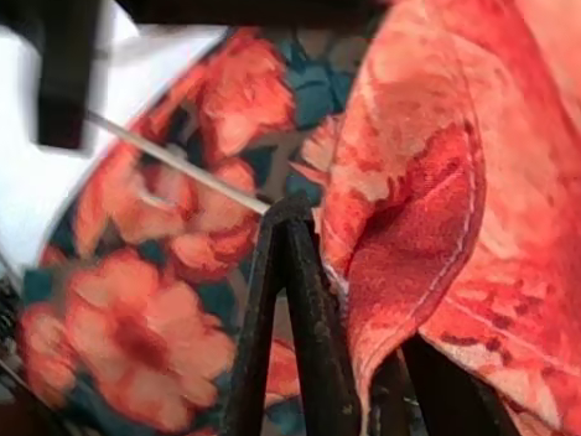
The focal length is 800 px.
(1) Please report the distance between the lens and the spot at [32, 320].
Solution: The camera is 47.8 cm from the spot at [32, 320].
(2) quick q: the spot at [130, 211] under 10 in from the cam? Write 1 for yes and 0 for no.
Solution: 0
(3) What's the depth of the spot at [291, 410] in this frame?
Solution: Depth: 40.5 cm.
